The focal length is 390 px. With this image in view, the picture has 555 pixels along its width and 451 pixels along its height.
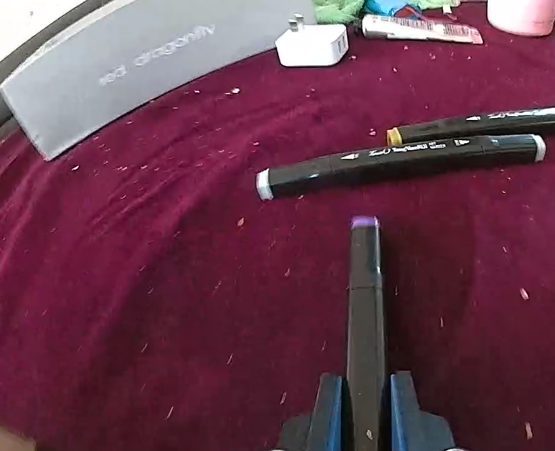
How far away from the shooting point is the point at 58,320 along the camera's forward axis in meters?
0.187

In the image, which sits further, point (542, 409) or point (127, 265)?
point (127, 265)

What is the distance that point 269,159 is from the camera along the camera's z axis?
0.716 feet

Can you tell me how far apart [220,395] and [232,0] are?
0.979ft

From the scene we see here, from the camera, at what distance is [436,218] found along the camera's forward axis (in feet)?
0.524

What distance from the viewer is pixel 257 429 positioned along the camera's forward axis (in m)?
0.121

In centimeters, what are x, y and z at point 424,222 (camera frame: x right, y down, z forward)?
(6.3, -0.2, 16.0)

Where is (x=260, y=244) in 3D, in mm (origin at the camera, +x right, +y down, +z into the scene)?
(-8, 9, 177)

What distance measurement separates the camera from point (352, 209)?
0.577 ft

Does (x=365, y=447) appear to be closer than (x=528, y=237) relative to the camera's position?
Yes

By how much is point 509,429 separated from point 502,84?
0.226 m

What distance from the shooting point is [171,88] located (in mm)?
328

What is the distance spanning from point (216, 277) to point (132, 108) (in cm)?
23.1

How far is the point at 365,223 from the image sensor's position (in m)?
0.154

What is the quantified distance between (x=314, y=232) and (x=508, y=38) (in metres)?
0.275

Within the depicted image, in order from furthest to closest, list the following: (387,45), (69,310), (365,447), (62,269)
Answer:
(387,45)
(62,269)
(69,310)
(365,447)

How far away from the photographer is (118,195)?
0.245 metres

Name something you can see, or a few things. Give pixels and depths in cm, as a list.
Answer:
- purple-capped marker (364, 366): 10.9 cm
